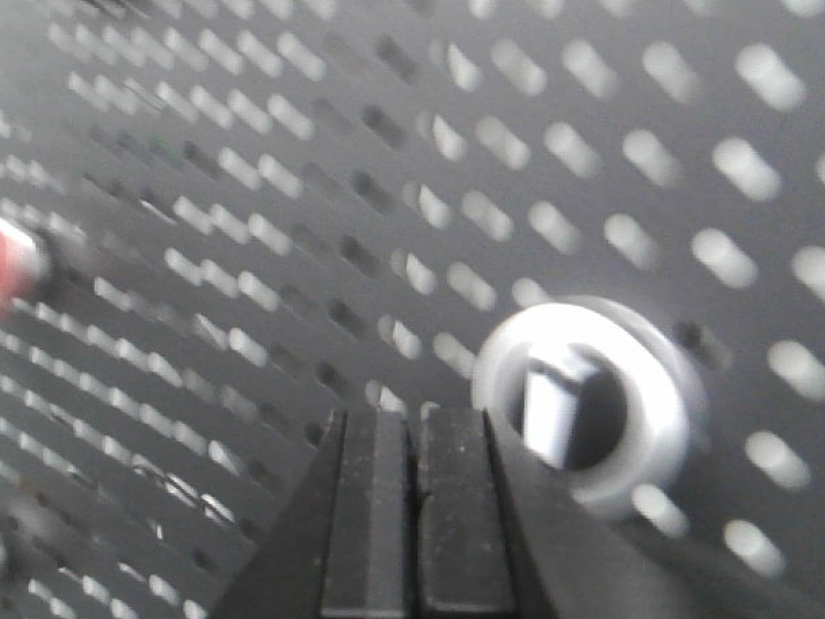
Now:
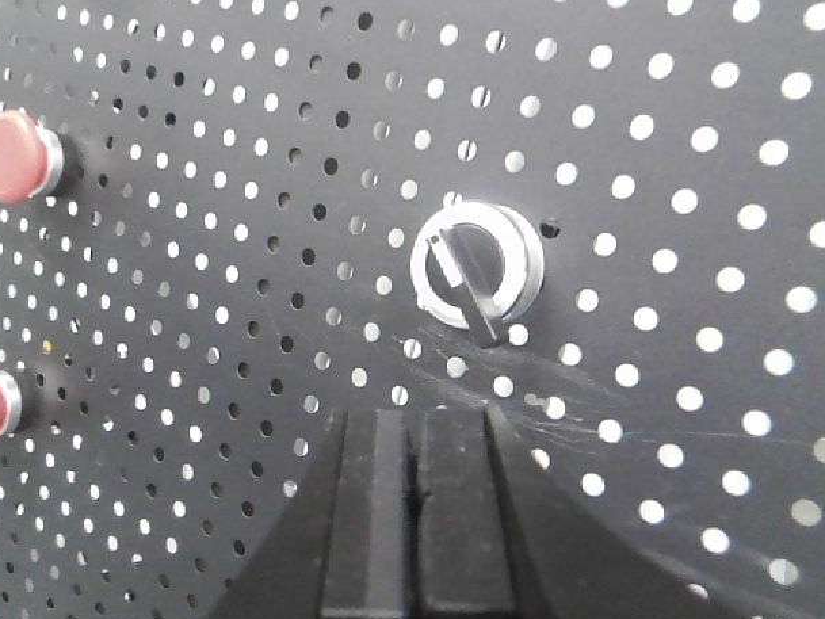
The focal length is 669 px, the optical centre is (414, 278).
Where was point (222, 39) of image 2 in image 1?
[214, 94]
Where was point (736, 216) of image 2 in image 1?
out of view
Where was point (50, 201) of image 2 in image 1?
[20, 302]
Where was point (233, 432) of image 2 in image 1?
hidden
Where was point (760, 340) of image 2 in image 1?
out of view
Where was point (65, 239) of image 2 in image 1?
[37, 349]
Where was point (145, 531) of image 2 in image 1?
out of view
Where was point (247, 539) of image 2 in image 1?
out of view
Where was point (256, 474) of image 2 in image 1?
out of view
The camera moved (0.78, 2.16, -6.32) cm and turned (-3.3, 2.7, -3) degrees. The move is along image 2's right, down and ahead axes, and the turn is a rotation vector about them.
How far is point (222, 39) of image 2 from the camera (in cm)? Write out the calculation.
In image 1: (214, 94)
Lens distortion: small
Corrected for the turn = (214, 94) rotated by (3.3, -2.7, 3) degrees = (186, 37)
Shift in x = 186 - 222 = -36 px
Pixels from centre = 186 - 414 = -228 px
Depth = (focal length · move right - pixels from centre · move ahead) / shift = (669 · 0.78 - (-228) · (-6.32)) / (-36) = (521.82 - 1440.96) / (-36) = -919.14 / (-36) = 25.5 cm
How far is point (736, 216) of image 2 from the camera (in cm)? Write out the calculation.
In image 1: out of view, so can't triangulate
Depth by eye ≈ 17.6 cm
